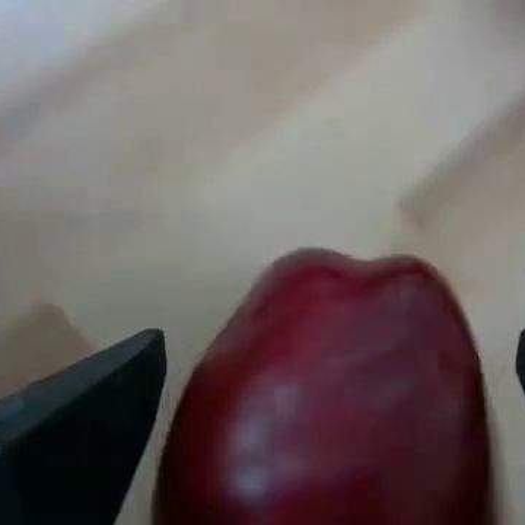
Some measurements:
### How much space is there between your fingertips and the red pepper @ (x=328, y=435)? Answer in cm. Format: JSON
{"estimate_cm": 3.2}

